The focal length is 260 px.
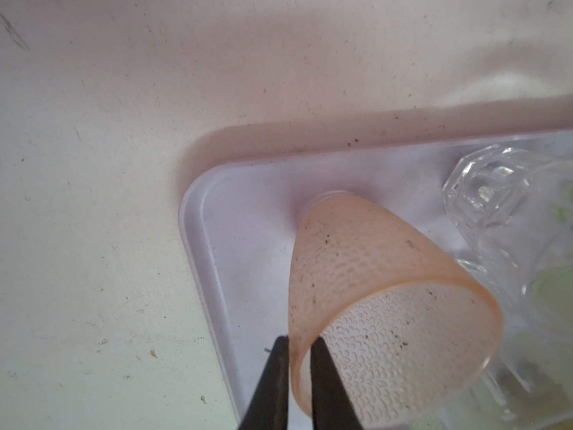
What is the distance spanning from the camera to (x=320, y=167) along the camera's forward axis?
13.9 cm

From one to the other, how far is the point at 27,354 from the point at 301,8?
11.03 inches

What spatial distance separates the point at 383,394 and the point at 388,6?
0.498 feet

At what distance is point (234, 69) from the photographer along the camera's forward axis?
0.121 meters

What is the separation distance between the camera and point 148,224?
6.14 inches

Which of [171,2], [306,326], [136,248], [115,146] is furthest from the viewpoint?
[136,248]

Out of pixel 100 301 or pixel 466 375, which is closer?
pixel 466 375

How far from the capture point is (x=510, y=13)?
11.1 cm

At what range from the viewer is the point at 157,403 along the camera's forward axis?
0.234 meters

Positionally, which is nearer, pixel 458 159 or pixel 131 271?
pixel 458 159

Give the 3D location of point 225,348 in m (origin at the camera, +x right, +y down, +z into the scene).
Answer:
(-0.044, 0.090, 0.196)

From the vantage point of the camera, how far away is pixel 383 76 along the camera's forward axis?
12.2 centimetres

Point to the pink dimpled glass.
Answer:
(352, 267)

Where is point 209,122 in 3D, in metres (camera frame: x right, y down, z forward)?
(-0.038, -0.043, 0.131)

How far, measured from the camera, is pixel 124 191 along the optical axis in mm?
147

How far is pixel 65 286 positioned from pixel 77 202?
0.204ft

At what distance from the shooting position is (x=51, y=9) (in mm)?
112

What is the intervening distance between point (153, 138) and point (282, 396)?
12.2 cm
